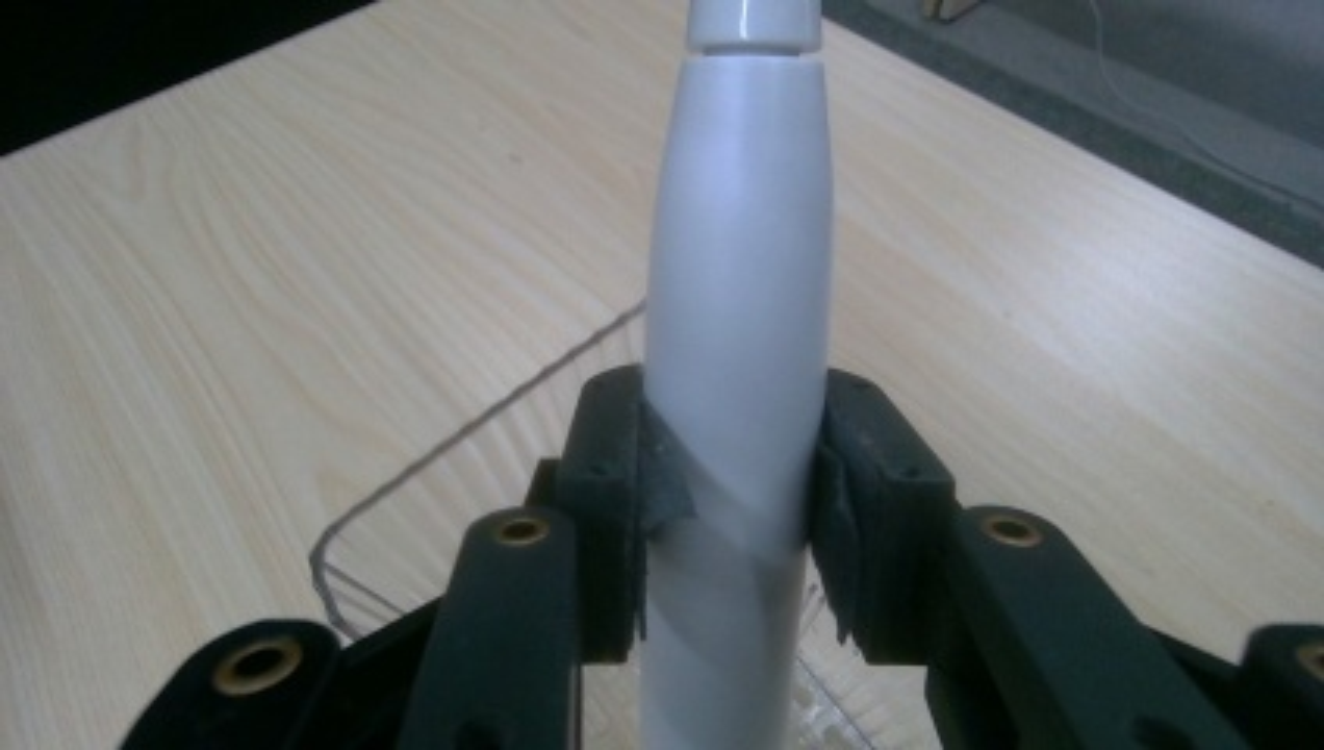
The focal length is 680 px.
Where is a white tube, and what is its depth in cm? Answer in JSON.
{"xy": [741, 223], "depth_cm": 8.0}
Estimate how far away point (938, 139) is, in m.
0.33
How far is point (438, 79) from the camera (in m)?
0.37
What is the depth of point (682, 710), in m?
0.10
